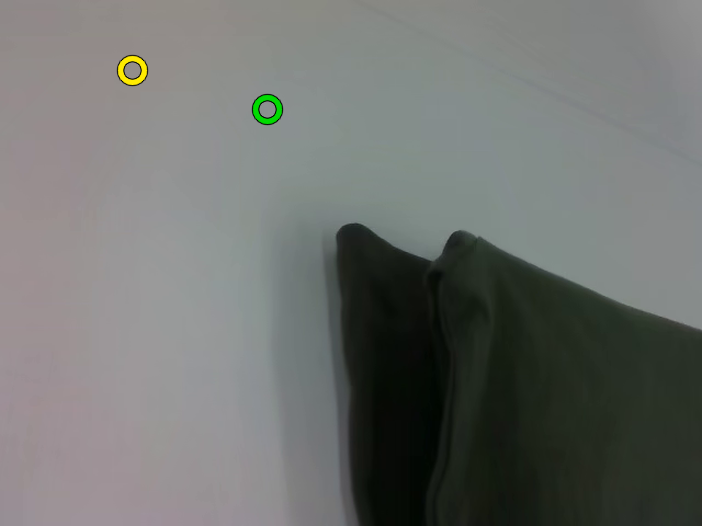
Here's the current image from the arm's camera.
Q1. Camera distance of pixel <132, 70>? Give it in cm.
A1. About 26.2 cm

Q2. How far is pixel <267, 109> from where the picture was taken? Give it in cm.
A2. About 28.8 cm

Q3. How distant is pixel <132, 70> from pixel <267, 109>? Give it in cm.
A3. About 5.6 cm

